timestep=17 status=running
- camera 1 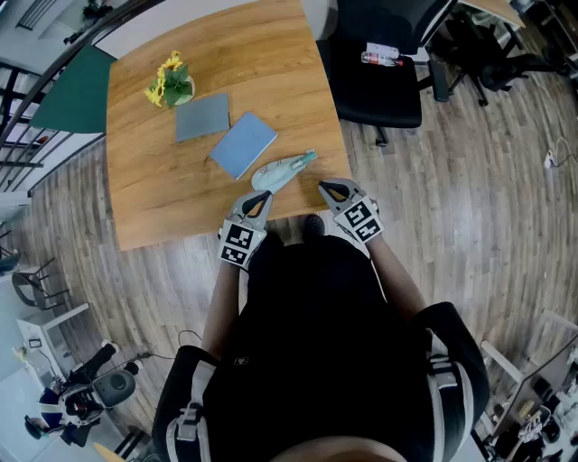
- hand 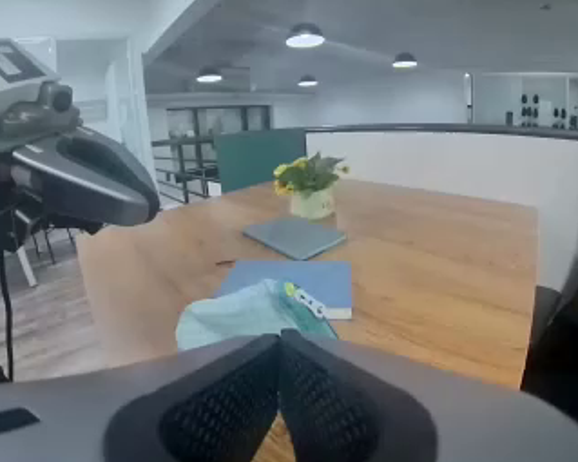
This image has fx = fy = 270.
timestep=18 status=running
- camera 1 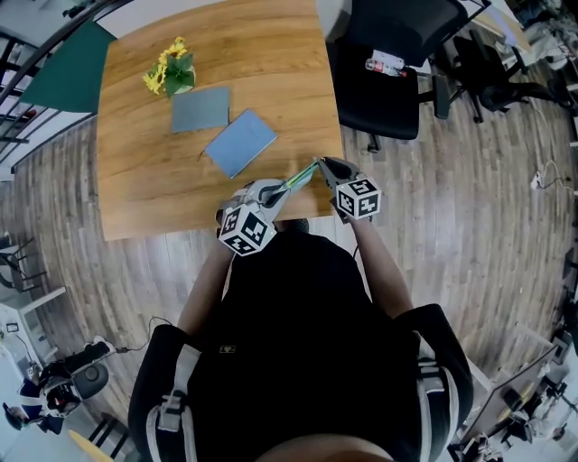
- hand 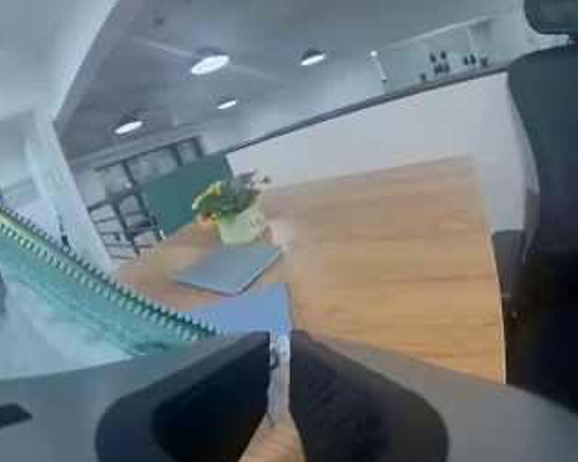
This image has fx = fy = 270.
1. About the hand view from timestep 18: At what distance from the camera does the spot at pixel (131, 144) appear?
I'd estimate 451 centimetres.
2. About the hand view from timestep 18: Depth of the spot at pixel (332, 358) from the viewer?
Close to 9 centimetres.
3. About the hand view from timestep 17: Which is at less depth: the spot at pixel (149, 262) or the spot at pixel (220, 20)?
It looks like the spot at pixel (149, 262) is nearer.
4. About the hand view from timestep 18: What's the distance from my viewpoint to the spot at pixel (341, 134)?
About 90 centimetres from the camera.
